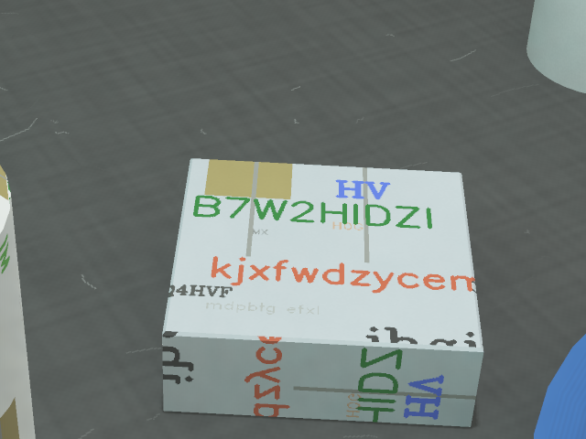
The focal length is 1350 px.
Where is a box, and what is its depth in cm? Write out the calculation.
Location: (322, 295)
Edge pixels: (170, 284), (476, 300)
Span in pixels = √((476 - 170)² + (300 - 284)²) = 306 px
True span ≈ 8.1 cm
Distance = focal length · true span / span in pixels = 1350 · 8.1 / 306 = 35.7 cm
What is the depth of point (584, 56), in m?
0.491
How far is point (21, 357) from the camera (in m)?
0.258
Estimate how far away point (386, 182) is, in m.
0.398
